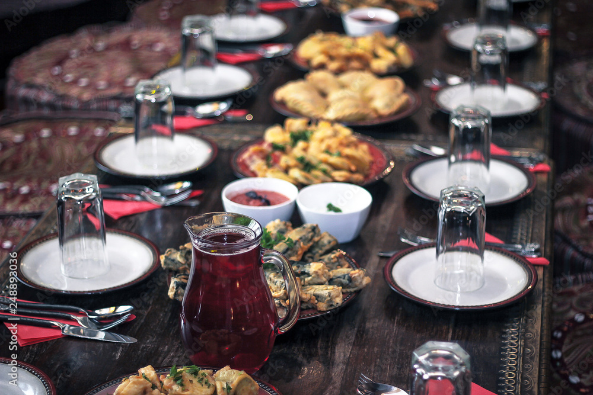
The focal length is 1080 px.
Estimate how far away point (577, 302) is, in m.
1.917
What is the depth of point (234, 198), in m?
1.608
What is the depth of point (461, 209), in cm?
143.7
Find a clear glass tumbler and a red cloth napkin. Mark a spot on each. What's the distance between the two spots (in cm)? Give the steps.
Clear glass tumbler: at (460, 240), depth ≈ 144.4 cm
Red cloth napkin: at (133, 206), depth ≈ 167.5 cm
Gap across the image ≈ 47.6 cm
Depth gap = 167.5 - 144.4 = 23.1 cm
Total distance = √(gap across the image² + depth gap²) = √(47.6² + 23.1²) = 52.9 cm
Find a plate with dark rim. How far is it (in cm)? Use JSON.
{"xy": [372, 177], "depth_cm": 172.8}
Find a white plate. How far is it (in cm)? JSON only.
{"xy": [489, 296], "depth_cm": 140.7}
